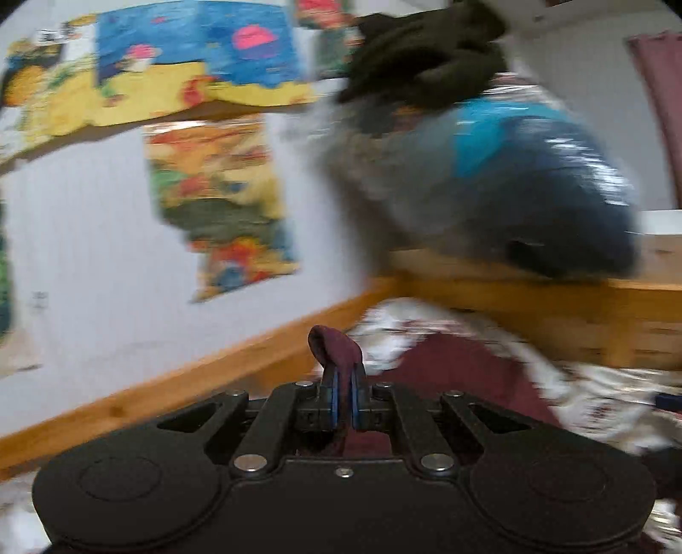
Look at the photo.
<question>distance from camera to the spot at pixel (x=501, y=266) (cm)?</question>
<answer>45</answer>
<question>Can you tell how far the spot at pixel (x=431, y=106) is from the camera (cm)?</question>
<answer>46</answer>
<question>Is it the spot at pixel (x=476, y=133) or the spot at pixel (x=456, y=331) that's closer to the camera?</question>
<answer>spot at pixel (x=476, y=133)</answer>
<question>Which object lies further away from the lens, the spot at pixel (x=611, y=307) or the spot at pixel (x=322, y=420)?</question>
<answer>spot at pixel (x=611, y=307)</answer>
<question>Please report the distance between the lens and the spot at pixel (x=613, y=307). I need it in cm.</question>
<answer>35</answer>
<question>Find the real distance, not the image one, between the spot at pixel (x=322, y=420) and the spot at pixel (x=501, y=266). I need it in cm.</question>
<answer>44</answer>
